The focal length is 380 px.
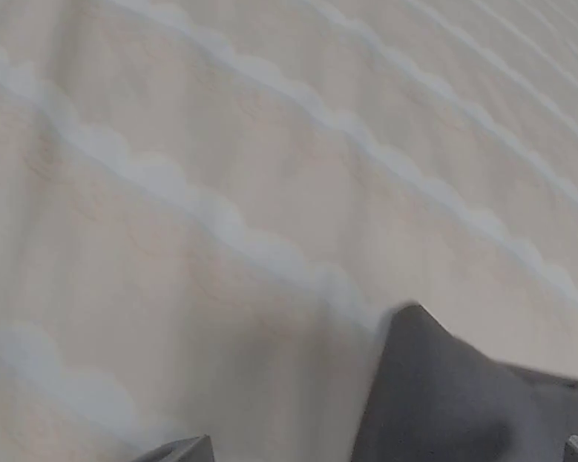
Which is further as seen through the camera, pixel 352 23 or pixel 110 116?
pixel 352 23

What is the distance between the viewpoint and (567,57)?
0.985ft

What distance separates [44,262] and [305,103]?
0.129m

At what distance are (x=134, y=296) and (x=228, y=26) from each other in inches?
5.65

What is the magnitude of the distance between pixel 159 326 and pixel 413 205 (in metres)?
0.120

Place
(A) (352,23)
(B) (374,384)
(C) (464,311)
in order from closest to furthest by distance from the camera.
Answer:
(B) (374,384) < (C) (464,311) < (A) (352,23)

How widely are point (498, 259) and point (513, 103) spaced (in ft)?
0.431

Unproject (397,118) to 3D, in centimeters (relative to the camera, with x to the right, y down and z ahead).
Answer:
(5.5, -6.1, 19.5)

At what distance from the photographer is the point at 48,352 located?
0.382 feet

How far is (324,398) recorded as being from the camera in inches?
5.06

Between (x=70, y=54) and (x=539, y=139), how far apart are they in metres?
0.278

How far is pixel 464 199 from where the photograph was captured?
0.602ft

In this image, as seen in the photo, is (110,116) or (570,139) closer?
(110,116)

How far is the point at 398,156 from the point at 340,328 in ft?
0.303

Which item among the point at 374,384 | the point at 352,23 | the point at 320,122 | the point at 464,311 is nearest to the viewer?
the point at 374,384

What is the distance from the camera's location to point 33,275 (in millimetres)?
125

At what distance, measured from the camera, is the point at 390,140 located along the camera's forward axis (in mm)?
187

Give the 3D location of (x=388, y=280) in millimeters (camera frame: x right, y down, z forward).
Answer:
(41, 20, 154)

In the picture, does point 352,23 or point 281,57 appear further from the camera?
point 352,23

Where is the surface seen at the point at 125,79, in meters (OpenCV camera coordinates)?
(-0.074, -0.066, 0.166)

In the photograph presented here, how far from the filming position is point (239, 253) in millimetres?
145

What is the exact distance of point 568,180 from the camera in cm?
21.7

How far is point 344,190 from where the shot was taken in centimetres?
16.7
